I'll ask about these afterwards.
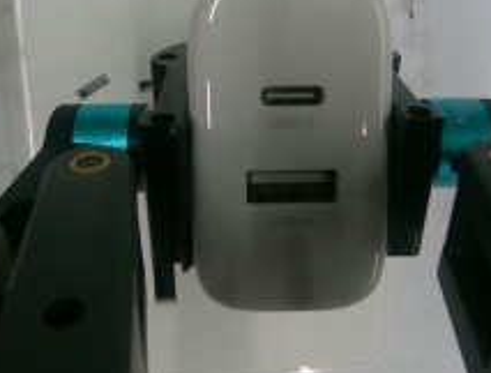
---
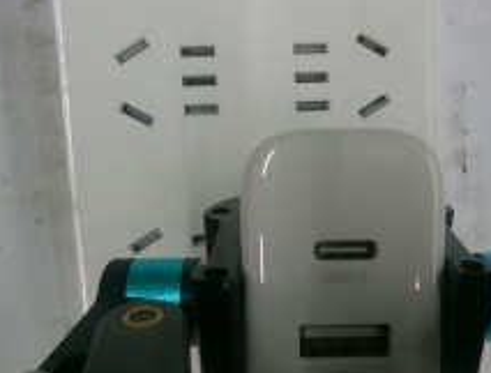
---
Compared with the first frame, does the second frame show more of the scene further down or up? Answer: Up.
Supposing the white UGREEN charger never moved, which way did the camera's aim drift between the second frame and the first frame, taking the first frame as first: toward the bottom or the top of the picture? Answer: The top.
